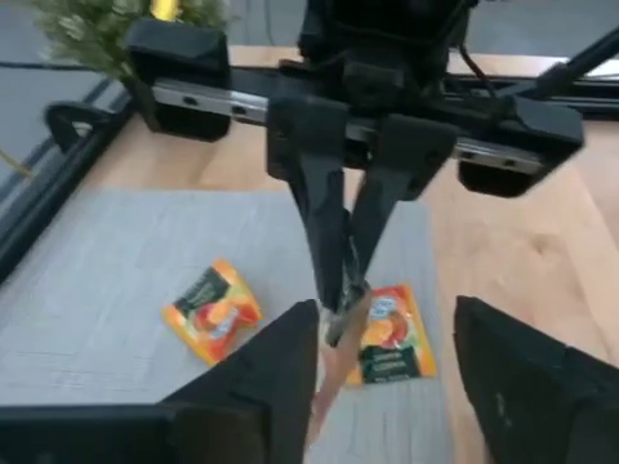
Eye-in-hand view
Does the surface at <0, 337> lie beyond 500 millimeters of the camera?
Nope.
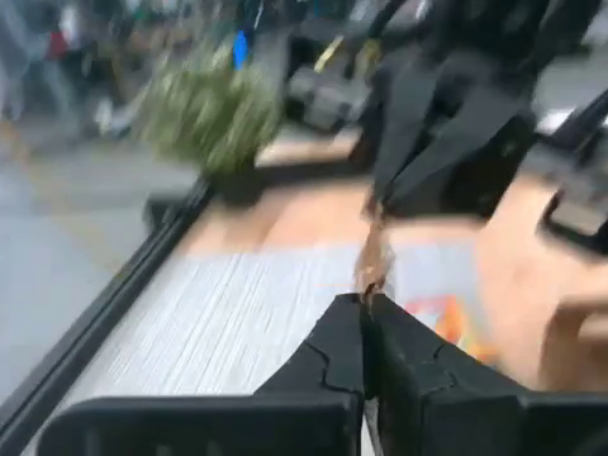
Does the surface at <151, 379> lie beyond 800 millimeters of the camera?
Nope.
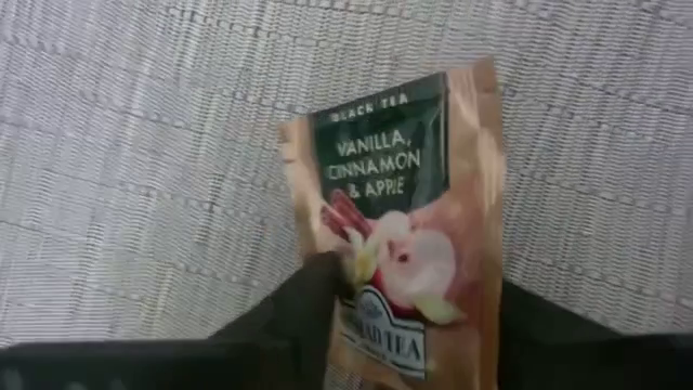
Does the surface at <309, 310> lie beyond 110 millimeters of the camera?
Nope.
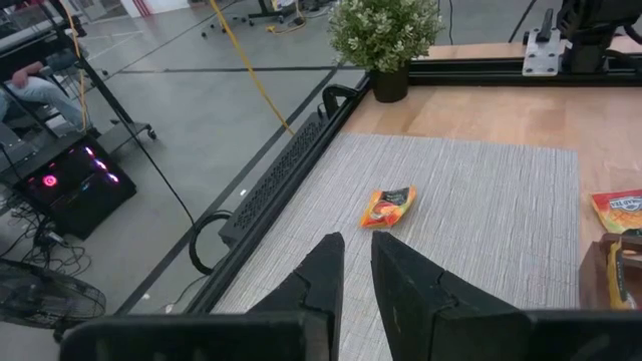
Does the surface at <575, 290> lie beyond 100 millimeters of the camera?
Yep.
